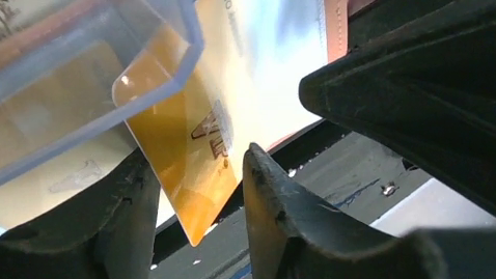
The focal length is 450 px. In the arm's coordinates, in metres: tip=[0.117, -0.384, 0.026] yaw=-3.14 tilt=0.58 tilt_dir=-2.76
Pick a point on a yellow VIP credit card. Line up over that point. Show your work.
Yellow VIP credit card: pixel (195, 131)
Spot straight below the gripper: (199, 150)
Error right in the image: about -0.002 m
Error up in the image: about 0.010 m
Image right, in the arm's axes = (cos(yaw), sin(yaw)) = (cos(-3.14), sin(-3.14)) = (-1.000, -0.002)
Image up, in the arm's axes = (-sin(yaw), cos(yaw)) = (0.002, -1.000)
Move = error right * image right + error up * image up = -0.002 * (-1.000, -0.002) + 0.010 * (0.002, -1.000) = (0.002, -0.010) m
New position = tip + move = (0.117, -0.384) + (0.002, -0.010) = (0.119, -0.394) m
Distance to move = sqrt(0.002^2 + (-0.010)^2) = 0.010 m
Lined up before the move (within 0.02 m)? 0.010 < 0.02, so yes
